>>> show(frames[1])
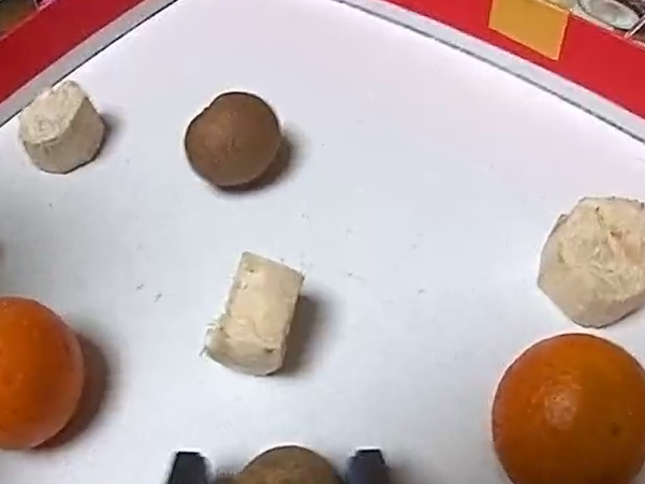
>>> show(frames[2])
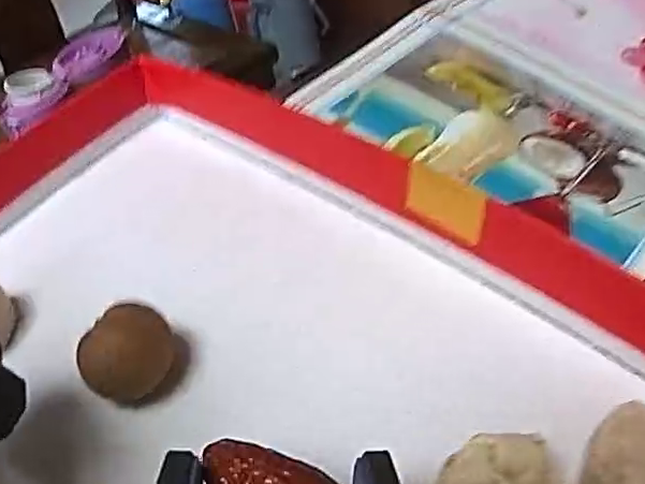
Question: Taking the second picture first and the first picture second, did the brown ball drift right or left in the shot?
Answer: right

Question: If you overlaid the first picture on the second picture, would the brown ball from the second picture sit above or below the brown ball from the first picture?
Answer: below

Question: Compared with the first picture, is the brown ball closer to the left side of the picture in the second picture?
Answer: yes

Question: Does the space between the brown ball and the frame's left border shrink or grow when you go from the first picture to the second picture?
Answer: shrink

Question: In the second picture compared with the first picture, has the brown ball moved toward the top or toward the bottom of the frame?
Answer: toward the bottom

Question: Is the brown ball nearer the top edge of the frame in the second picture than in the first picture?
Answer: no

